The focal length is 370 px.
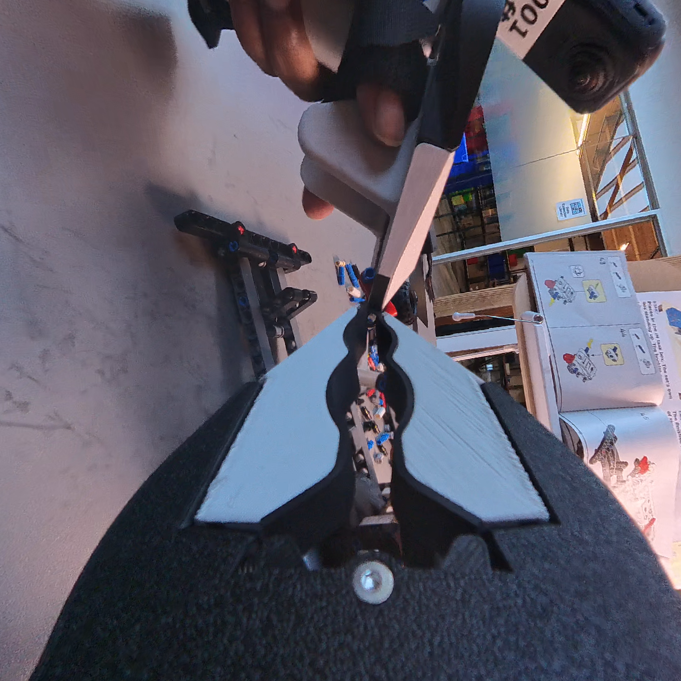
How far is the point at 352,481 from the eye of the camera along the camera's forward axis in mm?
82

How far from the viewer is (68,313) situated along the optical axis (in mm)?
124

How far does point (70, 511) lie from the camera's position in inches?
4.56

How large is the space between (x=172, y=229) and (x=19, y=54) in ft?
0.21

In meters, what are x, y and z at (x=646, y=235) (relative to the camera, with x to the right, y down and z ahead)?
(3.202, -1.093, 3.518)

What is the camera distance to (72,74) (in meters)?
0.14

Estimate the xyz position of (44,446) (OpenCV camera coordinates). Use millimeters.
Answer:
(-83, 30, 113)

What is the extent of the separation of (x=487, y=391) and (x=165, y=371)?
123 mm

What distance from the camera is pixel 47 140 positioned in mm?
127

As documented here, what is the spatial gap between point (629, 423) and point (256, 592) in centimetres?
44.5

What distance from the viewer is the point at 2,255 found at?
0.366 ft

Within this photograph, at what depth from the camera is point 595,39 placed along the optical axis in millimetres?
156

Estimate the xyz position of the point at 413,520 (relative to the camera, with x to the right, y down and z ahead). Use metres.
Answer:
(0.015, 0.036, 0.072)

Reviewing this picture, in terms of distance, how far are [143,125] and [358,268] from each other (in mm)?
228

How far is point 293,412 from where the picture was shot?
0.09 metres

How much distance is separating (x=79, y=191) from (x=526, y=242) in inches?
173.17

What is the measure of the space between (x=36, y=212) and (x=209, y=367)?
79 mm

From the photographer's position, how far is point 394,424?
1.211ft
